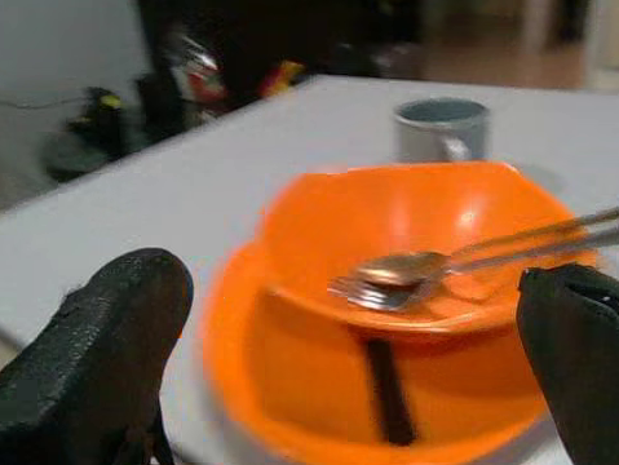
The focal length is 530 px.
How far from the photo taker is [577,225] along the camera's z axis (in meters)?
0.297

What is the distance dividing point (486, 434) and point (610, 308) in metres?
0.175

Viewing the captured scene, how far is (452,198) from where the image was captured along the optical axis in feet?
1.186

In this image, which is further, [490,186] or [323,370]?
[490,186]

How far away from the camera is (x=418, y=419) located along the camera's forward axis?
249mm

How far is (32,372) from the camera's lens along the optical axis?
0.205 ft

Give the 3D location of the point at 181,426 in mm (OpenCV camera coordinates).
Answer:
(-64, 97, 264)

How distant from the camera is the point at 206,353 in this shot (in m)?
0.282

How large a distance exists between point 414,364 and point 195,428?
11.5 centimetres

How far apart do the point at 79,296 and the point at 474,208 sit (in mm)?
314

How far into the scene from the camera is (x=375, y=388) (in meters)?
0.268

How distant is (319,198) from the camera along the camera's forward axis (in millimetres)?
356

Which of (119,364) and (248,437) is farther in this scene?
(248,437)

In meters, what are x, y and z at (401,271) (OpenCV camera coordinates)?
(0.056, 0.024, 0.327)

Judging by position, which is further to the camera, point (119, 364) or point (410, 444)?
point (410, 444)

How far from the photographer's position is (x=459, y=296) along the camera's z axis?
0.316m

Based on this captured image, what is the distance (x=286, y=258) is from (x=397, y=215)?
9.5 centimetres

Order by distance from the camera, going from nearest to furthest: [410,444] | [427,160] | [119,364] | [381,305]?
[119,364], [410,444], [381,305], [427,160]

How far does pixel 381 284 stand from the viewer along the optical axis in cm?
32.7

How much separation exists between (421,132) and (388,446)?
270 mm

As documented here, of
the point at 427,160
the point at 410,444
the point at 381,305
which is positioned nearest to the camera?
the point at 410,444

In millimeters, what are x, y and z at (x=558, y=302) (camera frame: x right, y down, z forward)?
(40, 11, 85)

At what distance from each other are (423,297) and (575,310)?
0.242 meters
